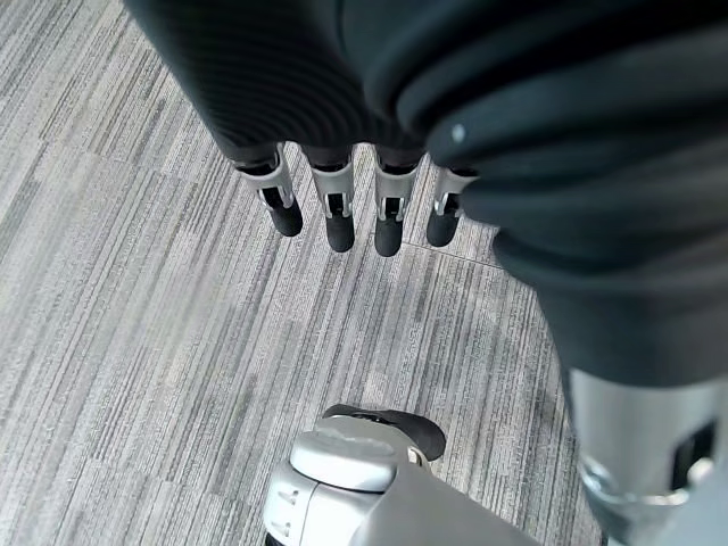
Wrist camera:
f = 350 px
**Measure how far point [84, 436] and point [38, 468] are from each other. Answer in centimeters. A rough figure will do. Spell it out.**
Seven centimetres

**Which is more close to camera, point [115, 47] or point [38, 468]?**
Point [38, 468]

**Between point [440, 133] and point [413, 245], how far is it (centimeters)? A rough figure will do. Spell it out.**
Fifty-three centimetres

